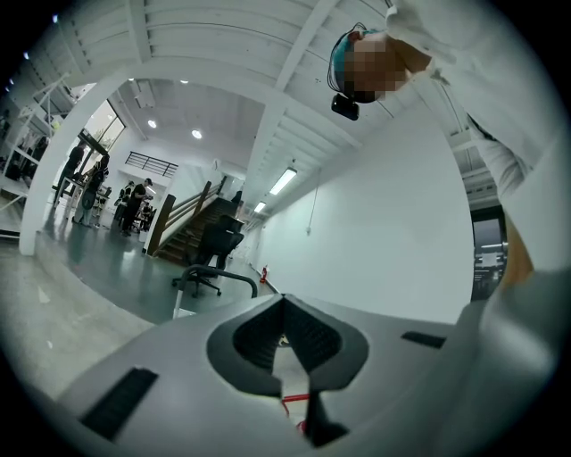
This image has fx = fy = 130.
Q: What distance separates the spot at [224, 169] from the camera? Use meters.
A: Close to 5.79m.
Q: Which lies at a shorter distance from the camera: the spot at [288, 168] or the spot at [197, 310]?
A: The spot at [197, 310], I think.
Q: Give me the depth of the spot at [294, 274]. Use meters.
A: Around 2.14m.
